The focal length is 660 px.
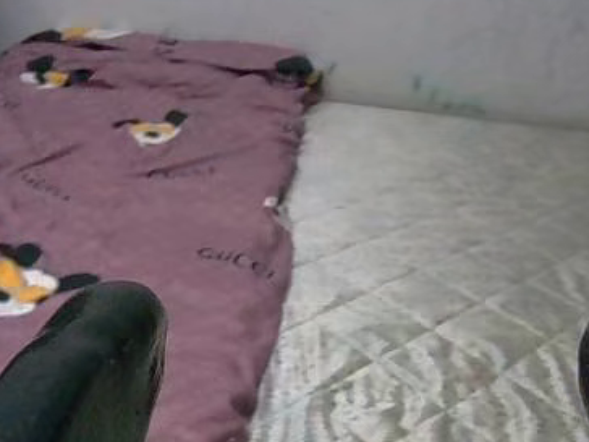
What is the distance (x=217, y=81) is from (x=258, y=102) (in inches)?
3.88

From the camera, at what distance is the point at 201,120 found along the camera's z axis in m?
1.12

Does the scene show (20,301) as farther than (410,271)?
No

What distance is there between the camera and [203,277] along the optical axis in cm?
74.5

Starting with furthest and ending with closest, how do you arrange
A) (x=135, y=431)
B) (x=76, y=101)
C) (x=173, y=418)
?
(x=76, y=101) → (x=173, y=418) → (x=135, y=431)

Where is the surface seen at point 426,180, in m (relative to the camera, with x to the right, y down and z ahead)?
(0.217, -0.064, 1.085)

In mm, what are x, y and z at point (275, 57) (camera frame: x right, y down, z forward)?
(-34, -309, 1307)

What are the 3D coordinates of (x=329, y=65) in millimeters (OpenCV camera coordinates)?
(73, -314, 1389)

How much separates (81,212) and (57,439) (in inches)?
32.68

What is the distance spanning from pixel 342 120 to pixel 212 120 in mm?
285

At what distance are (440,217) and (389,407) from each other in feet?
1.37

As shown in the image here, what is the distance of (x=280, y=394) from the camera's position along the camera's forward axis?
62.3 cm

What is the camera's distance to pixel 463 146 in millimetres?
1237

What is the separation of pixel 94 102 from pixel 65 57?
6.86 inches

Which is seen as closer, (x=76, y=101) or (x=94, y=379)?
(x=94, y=379)

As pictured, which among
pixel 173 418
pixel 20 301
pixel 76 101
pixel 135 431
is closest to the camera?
pixel 135 431

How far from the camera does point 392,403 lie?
2.036ft

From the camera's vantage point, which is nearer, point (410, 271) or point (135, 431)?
point (135, 431)

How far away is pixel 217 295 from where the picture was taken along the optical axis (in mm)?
716

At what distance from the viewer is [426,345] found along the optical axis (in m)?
0.70

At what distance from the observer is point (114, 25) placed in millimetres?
1377

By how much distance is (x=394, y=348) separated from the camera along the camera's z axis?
27.34 inches

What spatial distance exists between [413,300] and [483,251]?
170 millimetres
